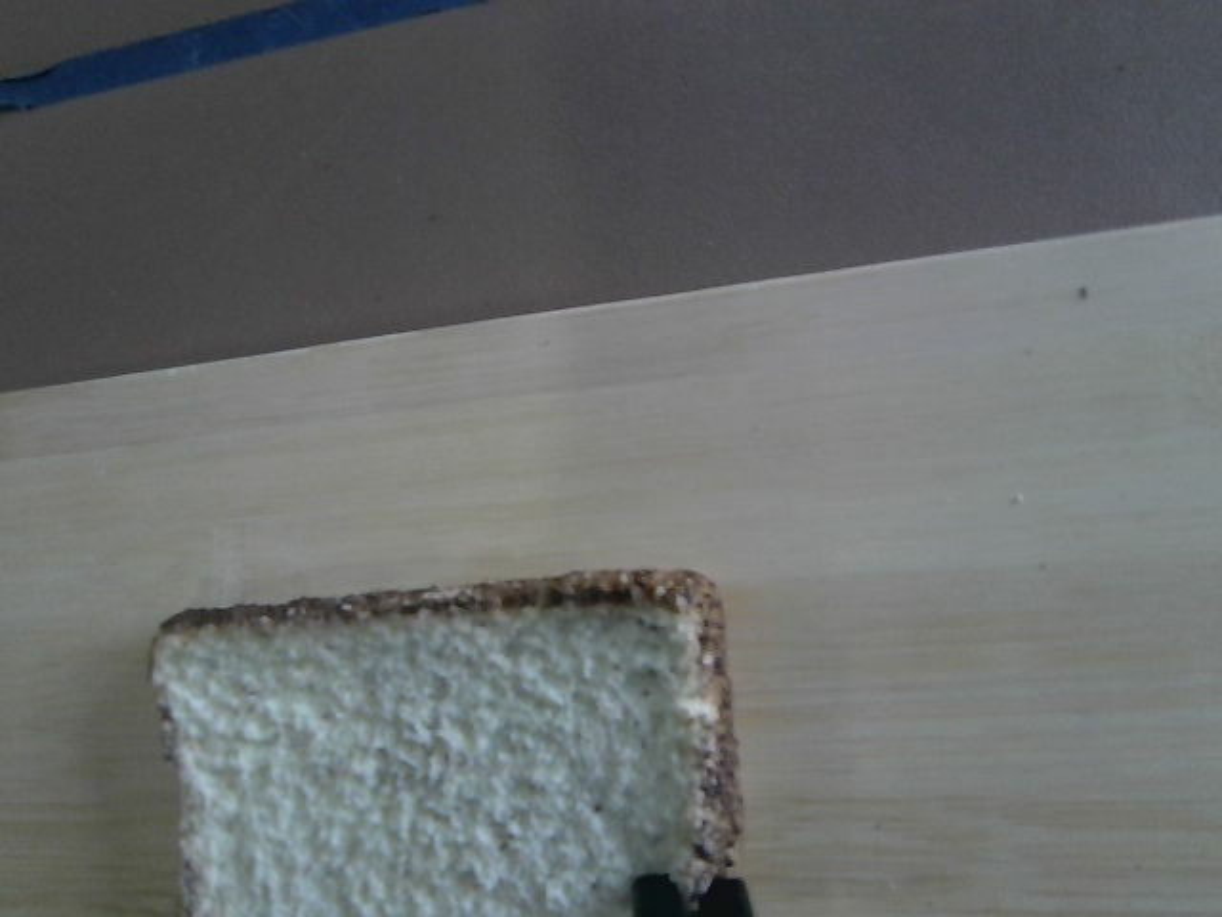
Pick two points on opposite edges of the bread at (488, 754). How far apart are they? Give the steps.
Actual size ≈ 10.6 cm
Edges: (182, 783), (731, 732)
Size in pixels = √((731 - 182)² + (783 - 732)²) = 551 px
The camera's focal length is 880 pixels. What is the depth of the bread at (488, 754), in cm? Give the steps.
Depth = focal length × actual size / size in pixels = 880 × 10.6 / 551 = 16.9 cm
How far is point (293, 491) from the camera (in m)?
0.185
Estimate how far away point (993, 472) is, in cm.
15.5
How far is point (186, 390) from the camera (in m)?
0.191
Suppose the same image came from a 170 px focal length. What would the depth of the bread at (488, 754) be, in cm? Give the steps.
Depth = focal length × actual size / size in pixels = 170 × 10.6 / 551 = 3.3 cm
